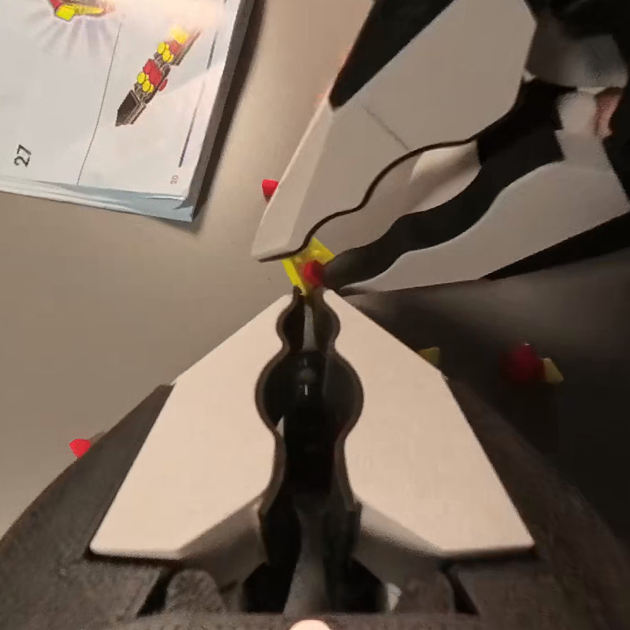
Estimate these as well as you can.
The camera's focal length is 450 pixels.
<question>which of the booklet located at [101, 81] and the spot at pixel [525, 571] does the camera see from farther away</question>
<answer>booklet located at [101, 81]</answer>
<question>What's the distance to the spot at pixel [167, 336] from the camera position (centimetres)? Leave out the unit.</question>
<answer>16.7</answer>
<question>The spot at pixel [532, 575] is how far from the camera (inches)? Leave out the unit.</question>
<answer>2.4</answer>
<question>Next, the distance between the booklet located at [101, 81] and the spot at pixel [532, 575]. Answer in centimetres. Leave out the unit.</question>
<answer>22.2</answer>
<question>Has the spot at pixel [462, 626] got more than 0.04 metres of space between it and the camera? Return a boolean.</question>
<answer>True</answer>
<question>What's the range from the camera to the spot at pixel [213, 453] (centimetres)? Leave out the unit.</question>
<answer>7.8</answer>
